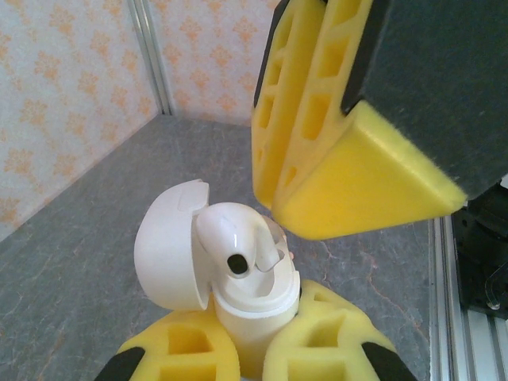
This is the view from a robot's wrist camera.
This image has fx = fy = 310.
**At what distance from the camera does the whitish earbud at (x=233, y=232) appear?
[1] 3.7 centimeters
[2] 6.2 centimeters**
2

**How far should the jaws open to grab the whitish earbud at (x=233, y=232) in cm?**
1.5 centimeters

